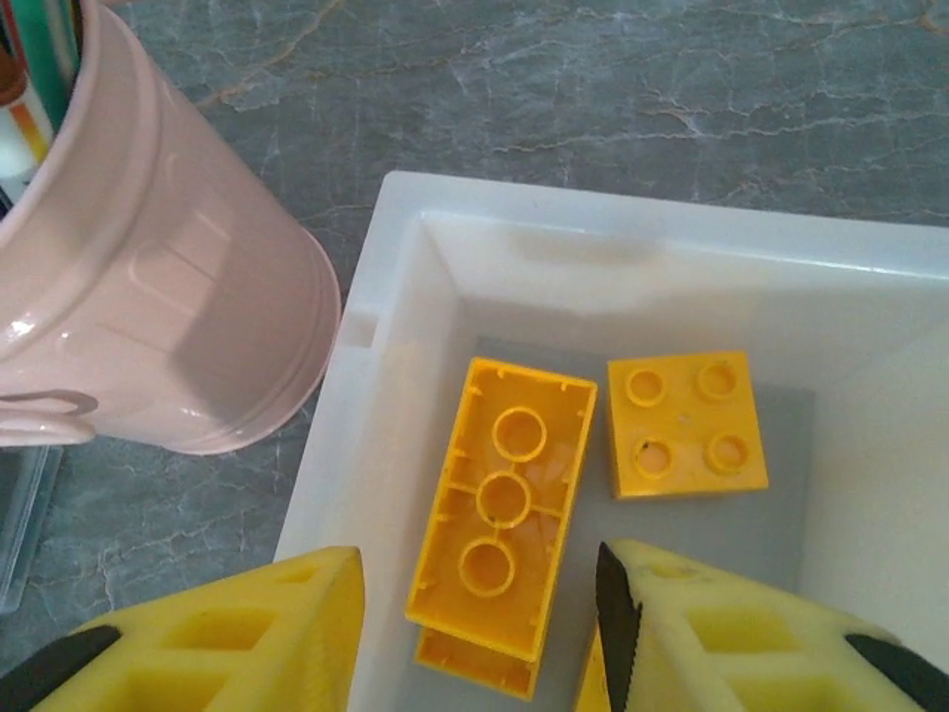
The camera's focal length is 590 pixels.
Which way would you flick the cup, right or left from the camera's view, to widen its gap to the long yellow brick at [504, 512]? left
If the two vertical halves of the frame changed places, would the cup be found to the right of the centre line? yes
